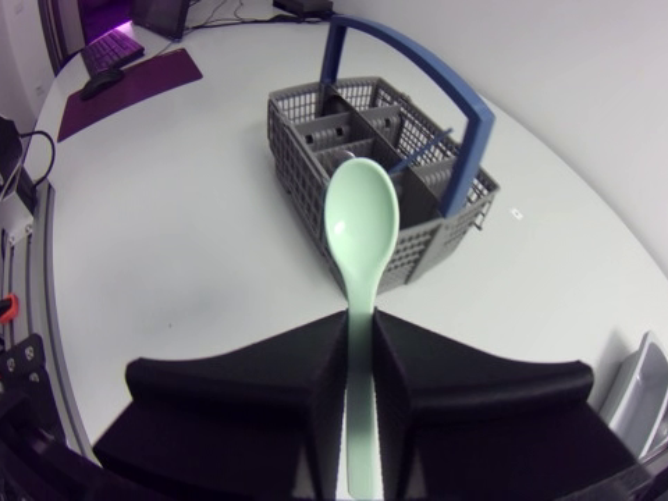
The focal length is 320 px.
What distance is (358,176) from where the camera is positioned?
0.099 m

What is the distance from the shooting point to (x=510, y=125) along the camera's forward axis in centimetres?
55.4

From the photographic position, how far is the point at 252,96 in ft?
1.692

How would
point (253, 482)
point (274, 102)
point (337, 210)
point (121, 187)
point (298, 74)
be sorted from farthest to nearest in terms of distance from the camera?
point (298, 74) > point (121, 187) > point (274, 102) > point (337, 210) > point (253, 482)

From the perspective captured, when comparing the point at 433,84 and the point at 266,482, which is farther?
the point at 433,84

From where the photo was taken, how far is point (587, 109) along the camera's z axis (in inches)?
16.62

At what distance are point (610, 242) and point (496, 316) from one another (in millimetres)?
324

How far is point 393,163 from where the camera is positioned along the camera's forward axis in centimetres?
27.8

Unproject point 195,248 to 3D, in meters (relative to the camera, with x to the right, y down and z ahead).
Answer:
(-0.158, -0.001, 0.337)

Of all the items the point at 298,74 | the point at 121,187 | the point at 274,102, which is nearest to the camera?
the point at 274,102

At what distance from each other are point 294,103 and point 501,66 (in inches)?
20.50

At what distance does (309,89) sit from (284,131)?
3.26 inches

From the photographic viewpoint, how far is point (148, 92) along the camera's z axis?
0.518 metres

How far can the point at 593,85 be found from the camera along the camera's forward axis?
15.17 inches

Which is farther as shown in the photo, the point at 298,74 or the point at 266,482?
the point at 298,74

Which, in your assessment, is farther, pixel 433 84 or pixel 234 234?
pixel 433 84

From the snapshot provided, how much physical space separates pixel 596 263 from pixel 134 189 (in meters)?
0.701

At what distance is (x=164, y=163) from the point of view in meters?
0.407

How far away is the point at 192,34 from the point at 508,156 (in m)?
0.924

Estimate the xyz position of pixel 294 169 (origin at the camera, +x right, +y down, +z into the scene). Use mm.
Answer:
(-40, -80, 305)

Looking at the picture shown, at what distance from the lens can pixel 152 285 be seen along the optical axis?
306 mm

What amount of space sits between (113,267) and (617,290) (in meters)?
0.706

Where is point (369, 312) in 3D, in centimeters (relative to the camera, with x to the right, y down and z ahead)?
(1.1, 1.9, 9.7)
